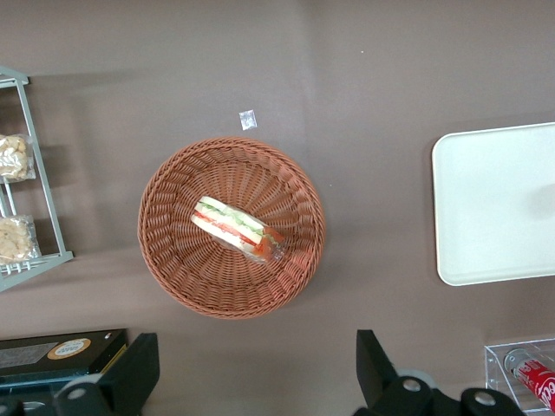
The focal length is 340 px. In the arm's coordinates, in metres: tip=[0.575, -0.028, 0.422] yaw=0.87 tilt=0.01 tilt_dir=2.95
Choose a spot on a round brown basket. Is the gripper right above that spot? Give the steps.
Round brown basket: pixel (239, 171)
Going straight down, the gripper lands at: (273, 206)
Gap right in the picture ≈ -0.055 m
Gap up in the picture ≈ 0.060 m
Picture right, in the arm's axes = (cos(yaw), sin(yaw)) = (cos(0.87), sin(0.87)) = (0.645, 0.764)
Picture up, in the arm's axes = (-sin(yaw), cos(yaw)) = (-0.764, 0.645)
Move = gap right × picture right + gap up × picture up = -0.055 × (0.645, 0.764) + 0.060 × (-0.764, 0.645) = (-0.081, -0.003) m
New position = tip + move = (0.575, -0.028) + (-0.081, -0.003) = (0.494, -0.031) m
Length of the move = √((-0.081)² + (-0.003)²) = 0.081 m
Lined up (within 0.02 m)? 0.081 ≥ 0.02, so no
